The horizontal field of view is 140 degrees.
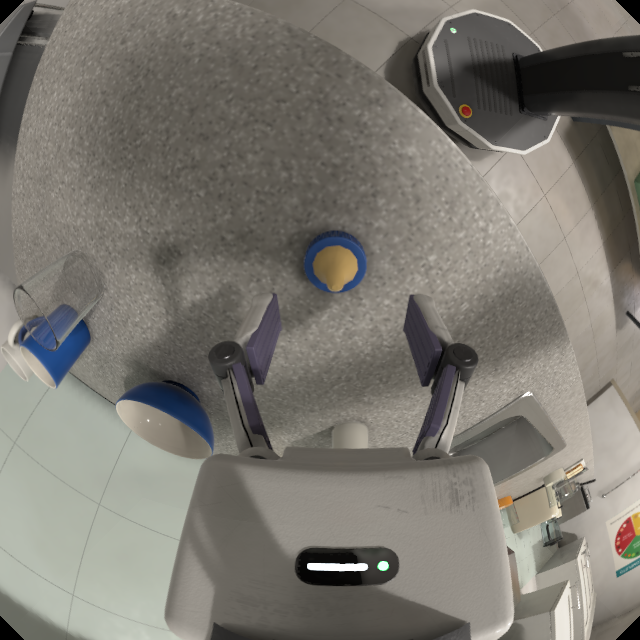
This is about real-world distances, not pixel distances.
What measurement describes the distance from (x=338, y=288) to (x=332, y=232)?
0.050 metres

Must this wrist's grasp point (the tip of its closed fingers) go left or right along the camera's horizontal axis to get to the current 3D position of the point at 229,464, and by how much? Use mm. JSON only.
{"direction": "left", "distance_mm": 33}

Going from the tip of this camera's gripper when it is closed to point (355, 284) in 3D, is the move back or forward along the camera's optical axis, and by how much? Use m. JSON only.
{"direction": "forward", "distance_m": 0.065}

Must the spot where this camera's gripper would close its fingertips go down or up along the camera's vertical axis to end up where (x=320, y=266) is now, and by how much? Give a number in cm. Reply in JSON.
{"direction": "up", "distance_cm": 3.9}

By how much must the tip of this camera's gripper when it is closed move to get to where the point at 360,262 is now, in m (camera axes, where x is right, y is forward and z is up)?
(0.018, 0.054, 0.043)

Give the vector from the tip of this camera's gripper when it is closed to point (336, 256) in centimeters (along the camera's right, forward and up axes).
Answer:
(-0.1, 4.4, 4.5)

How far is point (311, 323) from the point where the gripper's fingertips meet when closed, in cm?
11.2

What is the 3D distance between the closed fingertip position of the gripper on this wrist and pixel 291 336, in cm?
12.8

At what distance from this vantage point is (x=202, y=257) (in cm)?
20.9

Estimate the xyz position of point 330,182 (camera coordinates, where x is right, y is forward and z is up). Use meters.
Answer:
(0.007, 0.170, 0.098)

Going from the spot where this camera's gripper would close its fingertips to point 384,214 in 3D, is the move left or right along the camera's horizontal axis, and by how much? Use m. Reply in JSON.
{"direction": "right", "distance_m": 0.036}

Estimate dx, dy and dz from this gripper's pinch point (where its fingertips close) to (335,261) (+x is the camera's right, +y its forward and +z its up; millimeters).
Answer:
(-1, 43, 41)

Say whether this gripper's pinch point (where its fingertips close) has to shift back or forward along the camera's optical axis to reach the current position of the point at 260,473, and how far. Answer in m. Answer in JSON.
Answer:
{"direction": "back", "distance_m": 0.087}

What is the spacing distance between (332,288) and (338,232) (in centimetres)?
4.9

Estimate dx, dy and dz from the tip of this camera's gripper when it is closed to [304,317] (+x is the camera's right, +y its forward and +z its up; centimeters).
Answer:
(-2.6, 10.6, 0.3)

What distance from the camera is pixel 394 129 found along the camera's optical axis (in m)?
0.142

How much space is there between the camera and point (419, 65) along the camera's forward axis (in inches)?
21.24

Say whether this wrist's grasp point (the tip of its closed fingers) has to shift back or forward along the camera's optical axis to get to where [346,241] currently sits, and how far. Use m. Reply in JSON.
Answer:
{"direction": "forward", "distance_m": 0.045}

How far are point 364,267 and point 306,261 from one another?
0.043 m

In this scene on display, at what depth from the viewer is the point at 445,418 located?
0.240 feet
